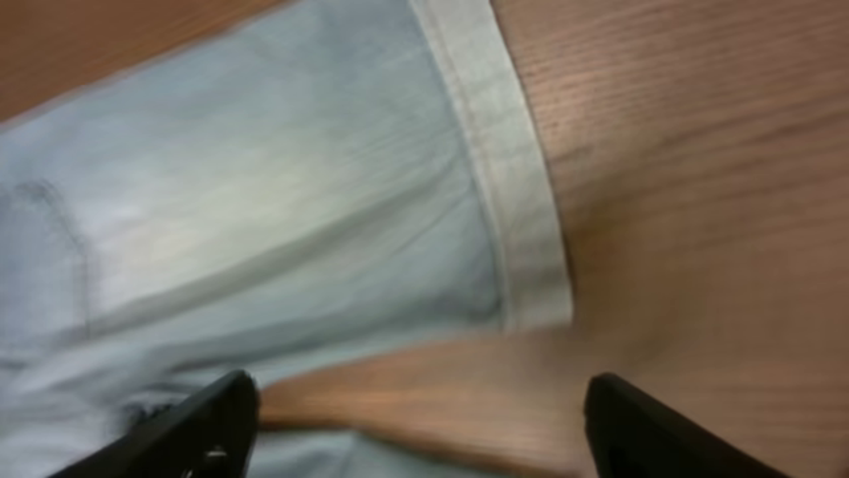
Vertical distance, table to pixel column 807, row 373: 0.0 centimetres.
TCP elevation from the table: 14.4 centimetres.
